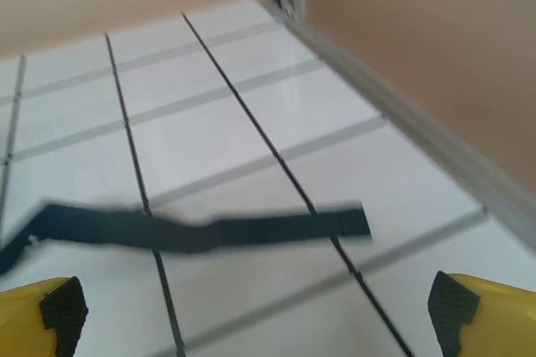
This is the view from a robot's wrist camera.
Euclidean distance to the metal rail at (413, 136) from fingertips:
0.216 metres
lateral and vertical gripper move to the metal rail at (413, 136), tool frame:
0.120 metres to the right; 0.026 metres down
